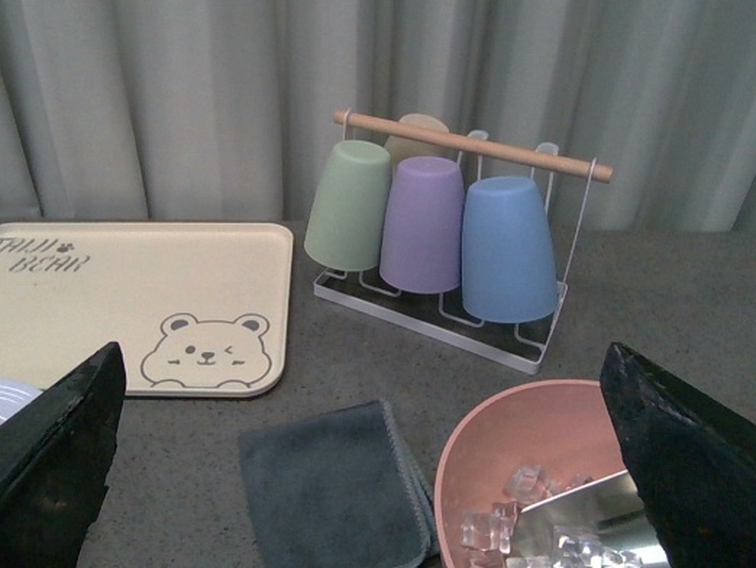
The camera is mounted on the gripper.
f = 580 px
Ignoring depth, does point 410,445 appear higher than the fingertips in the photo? no
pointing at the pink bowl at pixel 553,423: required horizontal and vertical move right by 15.4 centimeters, down by 22.8 centimeters
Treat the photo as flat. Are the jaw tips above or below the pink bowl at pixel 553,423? above
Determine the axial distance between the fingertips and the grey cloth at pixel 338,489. approximately 18.1 centimeters
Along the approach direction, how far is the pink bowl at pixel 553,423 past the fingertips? approximately 18.5 centimeters
